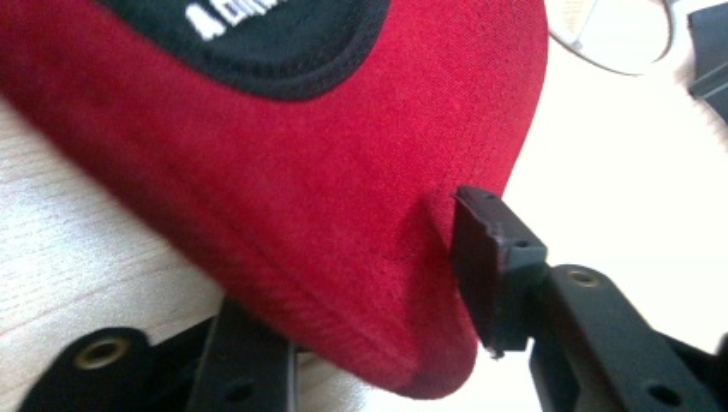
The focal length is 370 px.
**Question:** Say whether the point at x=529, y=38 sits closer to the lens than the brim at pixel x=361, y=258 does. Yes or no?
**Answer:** no

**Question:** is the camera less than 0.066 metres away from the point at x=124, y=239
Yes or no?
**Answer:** no

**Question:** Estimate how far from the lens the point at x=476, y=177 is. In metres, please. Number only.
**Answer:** 0.131

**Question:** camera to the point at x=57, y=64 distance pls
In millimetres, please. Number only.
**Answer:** 81

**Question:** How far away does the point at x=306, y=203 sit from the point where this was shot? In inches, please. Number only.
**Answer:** 3.8

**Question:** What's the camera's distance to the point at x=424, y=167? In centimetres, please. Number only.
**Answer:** 12.2

